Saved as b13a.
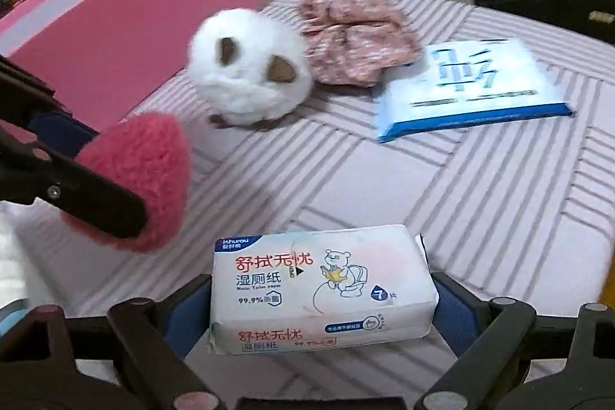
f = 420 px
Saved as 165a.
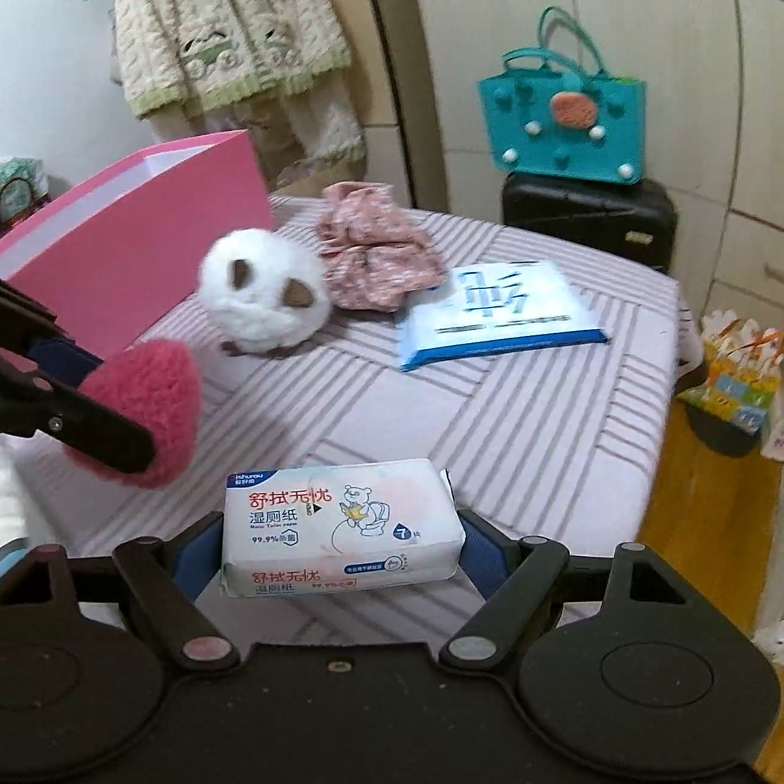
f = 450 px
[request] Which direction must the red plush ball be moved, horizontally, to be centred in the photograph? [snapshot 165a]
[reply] right
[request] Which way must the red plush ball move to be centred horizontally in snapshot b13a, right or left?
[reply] right
